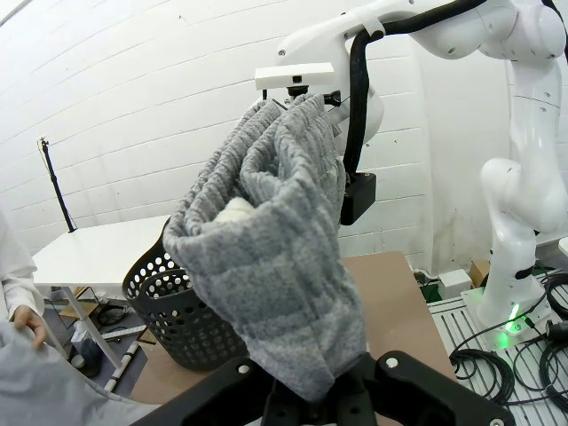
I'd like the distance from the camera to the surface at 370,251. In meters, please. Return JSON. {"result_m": 1.80}
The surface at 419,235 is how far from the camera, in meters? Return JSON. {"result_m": 1.73}
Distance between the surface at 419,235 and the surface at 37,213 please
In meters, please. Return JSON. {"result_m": 2.65}
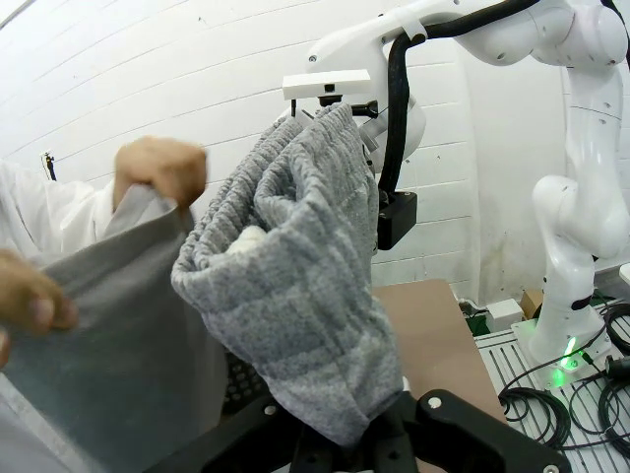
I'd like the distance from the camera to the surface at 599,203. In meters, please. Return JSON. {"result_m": 0.45}
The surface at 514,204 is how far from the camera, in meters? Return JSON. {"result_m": 1.59}
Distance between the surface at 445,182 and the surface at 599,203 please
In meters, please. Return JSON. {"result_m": 1.19}
